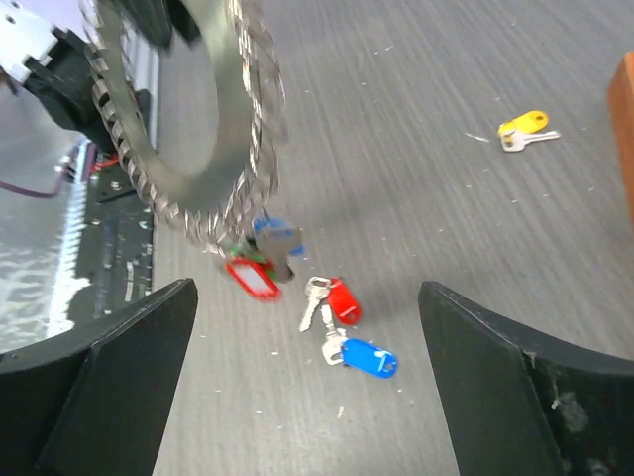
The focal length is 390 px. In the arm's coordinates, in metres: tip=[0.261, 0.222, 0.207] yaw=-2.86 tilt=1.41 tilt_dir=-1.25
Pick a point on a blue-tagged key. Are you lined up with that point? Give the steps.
Blue-tagged key: pixel (360, 354)
Where the gripper would land if it went straight down: (360, 385)
Gap right in the image ≈ 0.002 m
Gap up in the image ≈ 0.023 m
Image right, in the arm's axes = (cos(yaw), sin(yaw)) = (cos(-2.86), sin(-2.86)) = (-0.961, -0.278)
Image up, in the arm's axes = (-sin(yaw), cos(yaw)) = (0.278, -0.961)
Move = gap right · image right + gap up · image up = 0.002 · (-0.961, -0.278) + 0.023 · (0.278, -0.961) = (0.004, -0.023) m
Goal = tip + move = (0.261, 0.222) + (0.004, -0.023) = (0.265, 0.199) m
Length of the move = √(0.004² + (-0.023)²) = 0.023 m
Lined up (within 0.02 m)? 0.023 ≥ 0.02, so no
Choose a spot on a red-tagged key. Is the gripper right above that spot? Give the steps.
Red-tagged key: pixel (344, 306)
Where the gripper would land if it went straight down: (360, 385)
Gap right in the image ≈ -0.010 m
Gap up in the image ≈ 0.067 m
Image right, in the arm's axes = (cos(yaw), sin(yaw)) = (cos(-2.86), sin(-2.86)) = (-0.961, -0.278)
Image up, in the arm's axes = (-sin(yaw), cos(yaw)) = (0.278, -0.961)
Move = gap right · image right + gap up · image up = -0.010 · (-0.961, -0.278) + 0.067 · (0.278, -0.961) = (0.028, -0.062) m
Goal = tip + move = (0.261, 0.222) + (0.028, -0.062) = (0.289, 0.160) m
Length of the move = √(0.028² + (-0.062)²) = 0.068 m
Lined up (within 0.02 m)? 0.068 ≥ 0.02, so no
